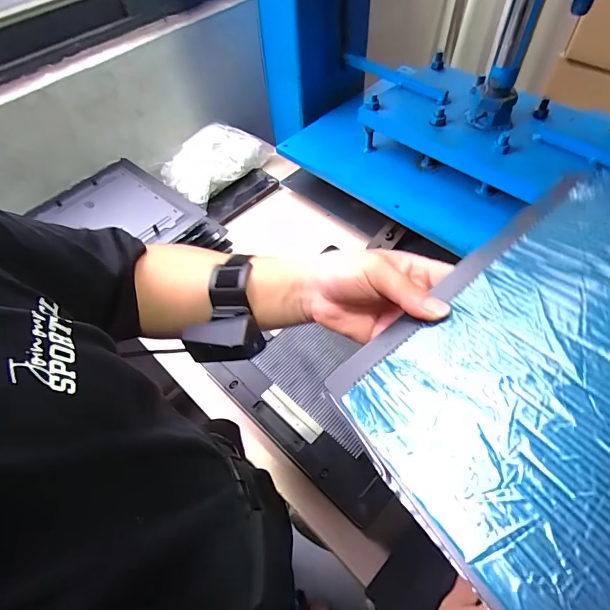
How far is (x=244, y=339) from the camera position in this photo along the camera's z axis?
1.040 ft

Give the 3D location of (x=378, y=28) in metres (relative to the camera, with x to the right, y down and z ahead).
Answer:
(0.209, -0.787, 1.155)

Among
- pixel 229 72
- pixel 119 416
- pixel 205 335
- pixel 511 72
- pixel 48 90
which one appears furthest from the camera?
pixel 229 72

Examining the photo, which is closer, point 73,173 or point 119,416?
point 119,416

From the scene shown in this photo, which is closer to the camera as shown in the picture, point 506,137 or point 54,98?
point 506,137

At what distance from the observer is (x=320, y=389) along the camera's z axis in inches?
20.22

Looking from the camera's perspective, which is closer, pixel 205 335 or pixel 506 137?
pixel 205 335

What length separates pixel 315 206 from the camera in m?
0.787

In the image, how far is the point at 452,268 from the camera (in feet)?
1.008

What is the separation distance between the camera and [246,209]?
78.1 cm

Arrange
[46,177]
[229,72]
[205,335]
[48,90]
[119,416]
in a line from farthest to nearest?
[229,72] > [46,177] > [48,90] > [205,335] > [119,416]

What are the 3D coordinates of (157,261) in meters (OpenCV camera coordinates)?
(-0.135, -0.040, 0.371)

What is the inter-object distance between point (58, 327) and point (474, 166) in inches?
22.90

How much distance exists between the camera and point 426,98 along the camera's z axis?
25.31 inches

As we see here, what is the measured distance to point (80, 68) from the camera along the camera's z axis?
2.087ft

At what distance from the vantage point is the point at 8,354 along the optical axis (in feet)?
0.634

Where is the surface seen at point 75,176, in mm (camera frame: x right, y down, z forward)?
(-400, -224, 706)

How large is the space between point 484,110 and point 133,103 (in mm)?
596

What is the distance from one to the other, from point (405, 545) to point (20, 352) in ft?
1.457

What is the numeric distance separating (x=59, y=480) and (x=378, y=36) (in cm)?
136.2

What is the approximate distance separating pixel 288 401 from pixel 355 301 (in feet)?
0.795

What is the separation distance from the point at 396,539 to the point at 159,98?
79.7 centimetres

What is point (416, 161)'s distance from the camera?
0.678 metres
